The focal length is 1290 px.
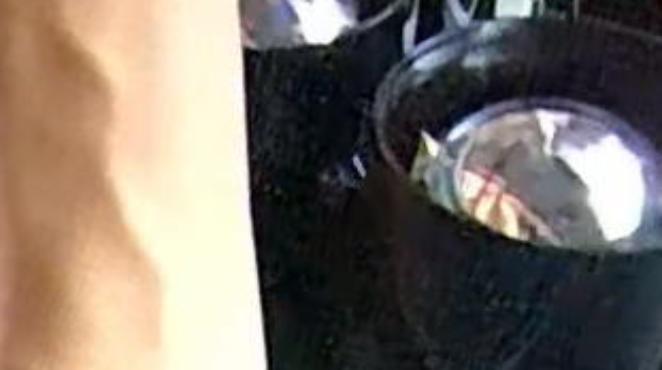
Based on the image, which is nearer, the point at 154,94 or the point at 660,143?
the point at 154,94

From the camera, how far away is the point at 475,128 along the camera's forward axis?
483mm

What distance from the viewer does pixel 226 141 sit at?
24.6 centimetres

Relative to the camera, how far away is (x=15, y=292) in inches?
8.37

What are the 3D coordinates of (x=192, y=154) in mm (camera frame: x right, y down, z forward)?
(-25, -6, 237)

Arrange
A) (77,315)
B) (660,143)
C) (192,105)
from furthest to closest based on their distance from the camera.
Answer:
(660,143) → (192,105) → (77,315)

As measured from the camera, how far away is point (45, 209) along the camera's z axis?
0.214 m

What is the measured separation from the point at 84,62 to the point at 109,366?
0.174 ft

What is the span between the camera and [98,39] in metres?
0.223

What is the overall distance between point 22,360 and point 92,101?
1.83 inches

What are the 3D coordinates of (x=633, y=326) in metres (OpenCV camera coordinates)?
(0.103, 0.049, 0.458)

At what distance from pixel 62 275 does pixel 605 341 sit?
0.295 meters

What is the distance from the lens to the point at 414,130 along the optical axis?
49.1cm

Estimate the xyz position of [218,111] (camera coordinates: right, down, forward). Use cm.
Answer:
(-2.1, -1.4, 24.4)

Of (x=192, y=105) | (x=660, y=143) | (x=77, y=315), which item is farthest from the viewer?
(x=660, y=143)

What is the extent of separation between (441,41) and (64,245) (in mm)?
315

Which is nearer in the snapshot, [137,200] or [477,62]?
[137,200]

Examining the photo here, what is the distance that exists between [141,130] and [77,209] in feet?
0.064

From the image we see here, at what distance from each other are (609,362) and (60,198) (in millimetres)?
303

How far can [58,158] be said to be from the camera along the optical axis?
218 mm

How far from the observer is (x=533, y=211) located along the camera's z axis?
48.2 cm

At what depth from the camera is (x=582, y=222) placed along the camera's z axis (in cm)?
47.4
